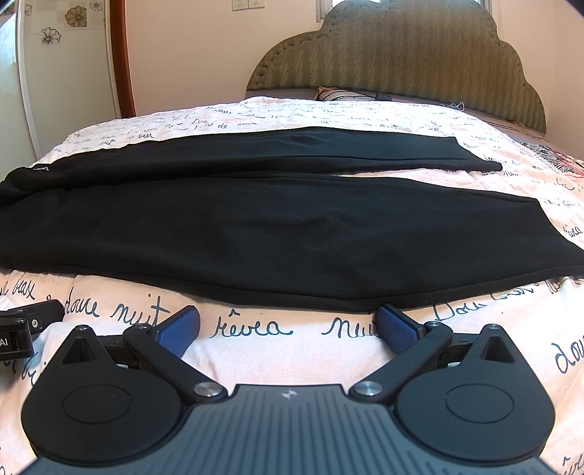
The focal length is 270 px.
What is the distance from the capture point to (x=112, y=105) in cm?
117.3

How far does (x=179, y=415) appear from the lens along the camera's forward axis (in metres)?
0.05

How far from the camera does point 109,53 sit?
986 mm

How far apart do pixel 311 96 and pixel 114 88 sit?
114.6 centimetres

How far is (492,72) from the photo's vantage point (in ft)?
3.56

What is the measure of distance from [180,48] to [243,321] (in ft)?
5.27

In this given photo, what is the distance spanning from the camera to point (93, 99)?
98.6 cm

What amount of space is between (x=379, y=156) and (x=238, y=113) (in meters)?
0.38

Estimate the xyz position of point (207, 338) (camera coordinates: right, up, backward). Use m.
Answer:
(-0.038, -0.042, -0.116)

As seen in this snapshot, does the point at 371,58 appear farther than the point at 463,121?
Yes

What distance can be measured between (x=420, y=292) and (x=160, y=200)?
0.19 meters

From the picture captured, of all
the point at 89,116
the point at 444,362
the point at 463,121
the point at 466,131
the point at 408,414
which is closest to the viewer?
the point at 408,414

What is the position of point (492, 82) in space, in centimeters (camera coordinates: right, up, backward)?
(127.5, 103.1, -112.7)

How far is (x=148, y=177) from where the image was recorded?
0.822 feet

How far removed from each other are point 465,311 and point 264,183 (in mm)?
179

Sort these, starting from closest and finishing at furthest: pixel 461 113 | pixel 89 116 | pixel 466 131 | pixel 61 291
1. pixel 61 291
2. pixel 466 131
3. pixel 461 113
4. pixel 89 116

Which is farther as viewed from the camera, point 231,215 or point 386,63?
point 386,63

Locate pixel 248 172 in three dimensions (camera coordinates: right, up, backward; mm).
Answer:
(-38, 67, -241)

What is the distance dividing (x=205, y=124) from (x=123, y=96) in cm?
127.5

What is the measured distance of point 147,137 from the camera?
445mm

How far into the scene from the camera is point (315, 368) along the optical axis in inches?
4.13

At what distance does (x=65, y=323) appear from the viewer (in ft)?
0.35

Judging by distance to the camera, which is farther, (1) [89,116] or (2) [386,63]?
(2) [386,63]
